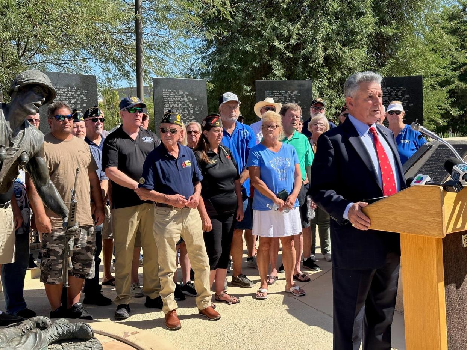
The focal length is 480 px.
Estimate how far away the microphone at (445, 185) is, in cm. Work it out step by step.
Edges: (407, 179), (463, 187)
Physical size parallel to the image plane: about 32.3 cm
Size in pixels = sqrt((463 - 407)^2 + (187 - 179)^2) = 57 px
Depth = focal length * physical size / size in pixels = 480 * 32.3 / 57 = 272.0 cm
